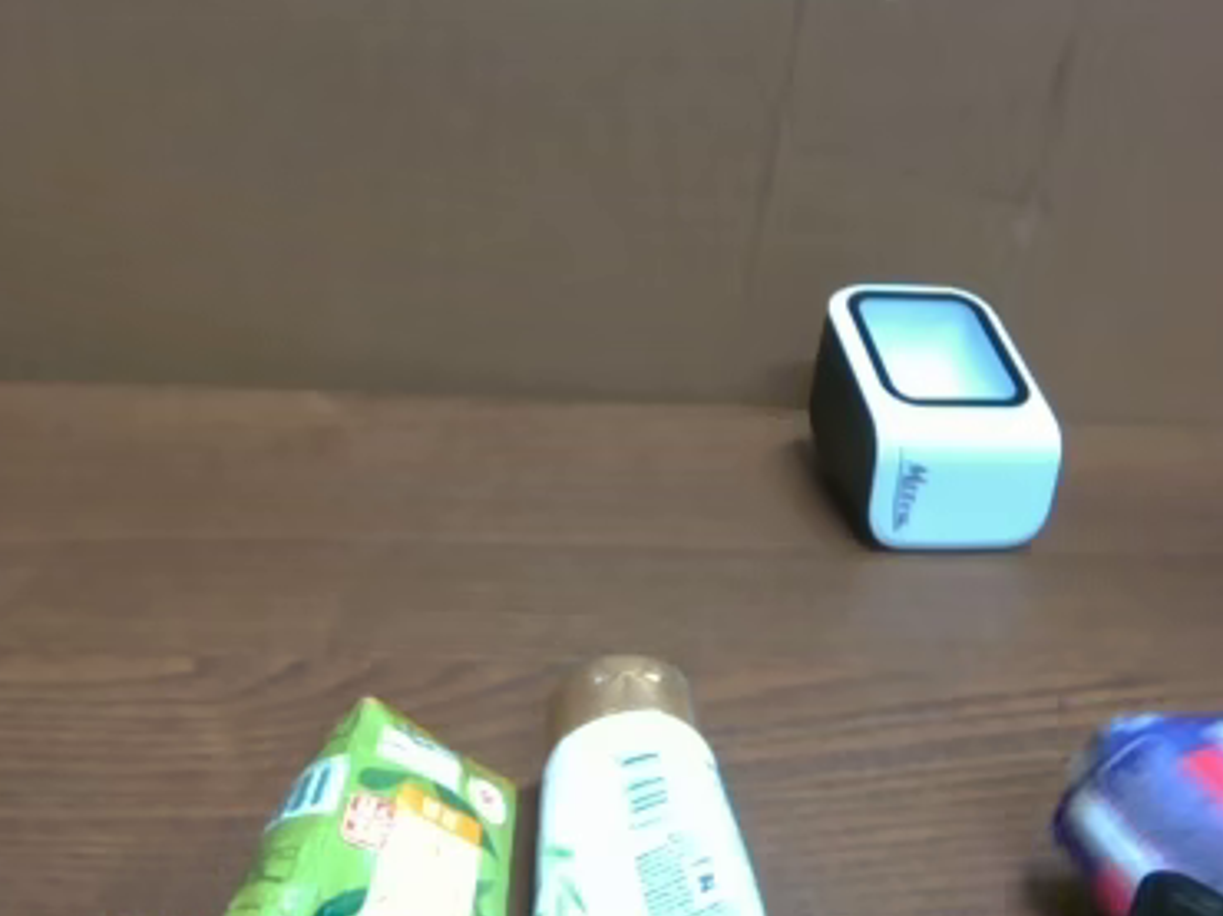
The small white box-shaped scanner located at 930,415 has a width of 0.11 m.
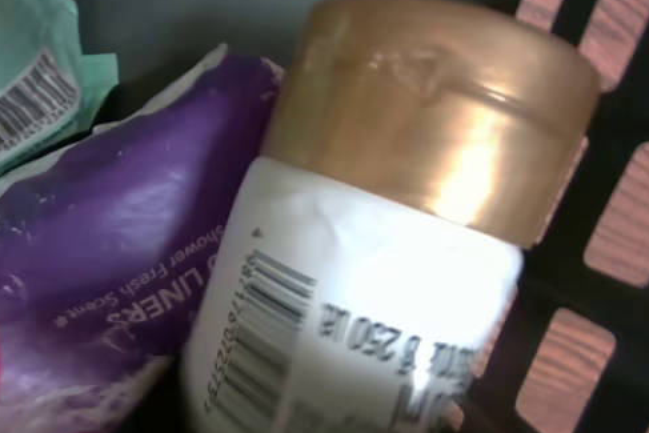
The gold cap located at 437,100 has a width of 0.03 m.
